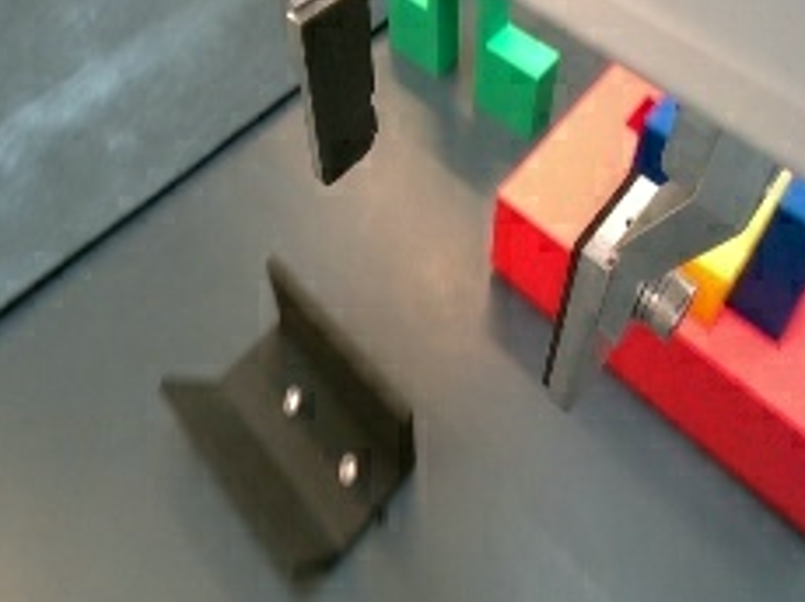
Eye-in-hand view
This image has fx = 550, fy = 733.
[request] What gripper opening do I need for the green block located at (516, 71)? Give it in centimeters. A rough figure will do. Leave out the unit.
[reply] 6
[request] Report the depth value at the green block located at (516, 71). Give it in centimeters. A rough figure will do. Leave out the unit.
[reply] 42
